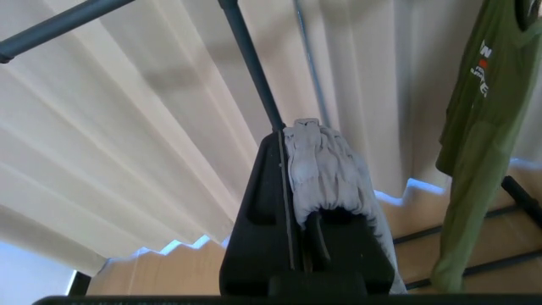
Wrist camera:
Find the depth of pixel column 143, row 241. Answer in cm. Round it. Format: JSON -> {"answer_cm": 130}
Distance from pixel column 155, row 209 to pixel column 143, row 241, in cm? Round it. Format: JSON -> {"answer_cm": 32}
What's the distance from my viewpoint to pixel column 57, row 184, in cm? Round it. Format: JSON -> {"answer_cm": 94}
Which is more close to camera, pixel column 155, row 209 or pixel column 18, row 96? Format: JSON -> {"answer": "pixel column 18, row 96"}
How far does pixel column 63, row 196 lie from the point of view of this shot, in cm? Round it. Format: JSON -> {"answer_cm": 99}
